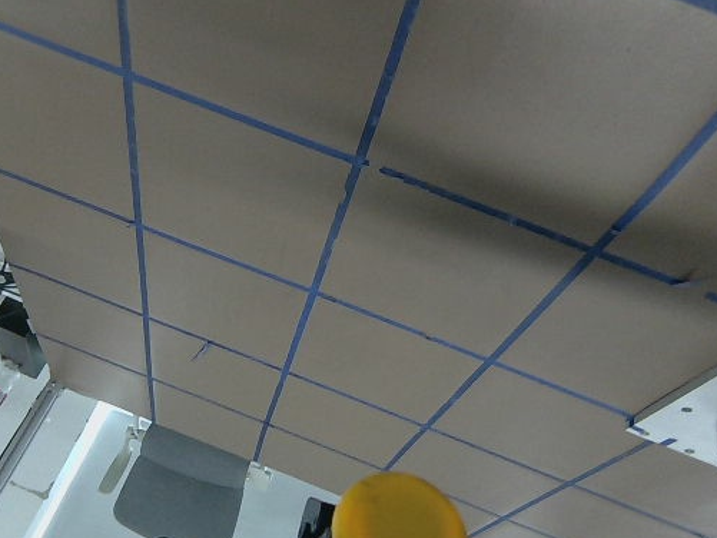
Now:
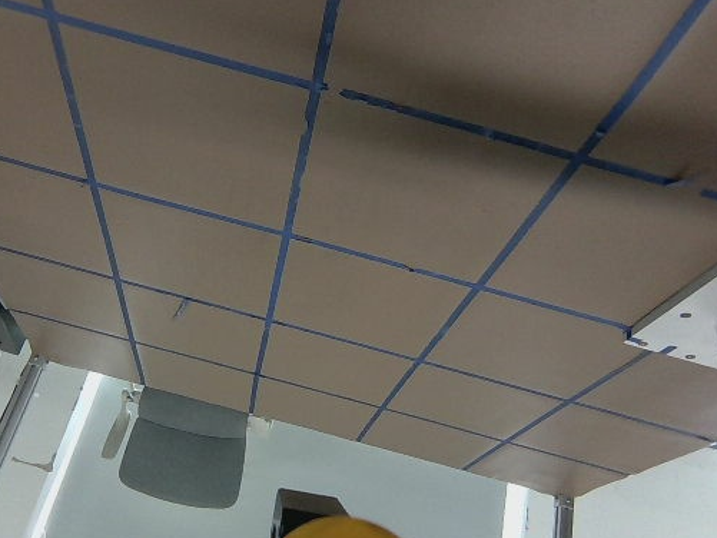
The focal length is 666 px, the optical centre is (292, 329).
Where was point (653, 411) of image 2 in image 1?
[650, 502]
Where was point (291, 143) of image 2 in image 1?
[328, 209]
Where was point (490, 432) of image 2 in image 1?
[489, 507]
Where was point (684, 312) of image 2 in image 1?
[685, 407]
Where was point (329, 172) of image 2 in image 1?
[361, 239]
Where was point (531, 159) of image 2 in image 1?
[549, 248]
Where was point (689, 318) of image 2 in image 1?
[689, 413]
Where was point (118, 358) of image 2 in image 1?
[133, 392]
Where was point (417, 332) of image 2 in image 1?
[426, 399]
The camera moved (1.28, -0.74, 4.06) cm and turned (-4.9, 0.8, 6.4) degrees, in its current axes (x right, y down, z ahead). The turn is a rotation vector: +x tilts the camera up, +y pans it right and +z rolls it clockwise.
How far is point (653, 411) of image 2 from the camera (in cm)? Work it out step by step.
Same point in image 1: (650, 502)
Lens distortion: small
With the camera's turn undone = (650, 502) rotated by (4.9, -0.8, -6.4) degrees = (646, 402)
Parallax in y = 402 - 411 = -9 px, too small to triangulate
Depth by eye ≈ 99.8 cm
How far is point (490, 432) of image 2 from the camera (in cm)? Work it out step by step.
Same point in image 1: (489, 507)
Lens distortion: small
With the camera's turn undone = (489, 507) rotated by (4.9, -0.8, -6.4) degrees = (491, 425)
Parallax in y = 425 - 432 = -7 px, too small to triangulate
Depth by eye ≈ 122.8 cm
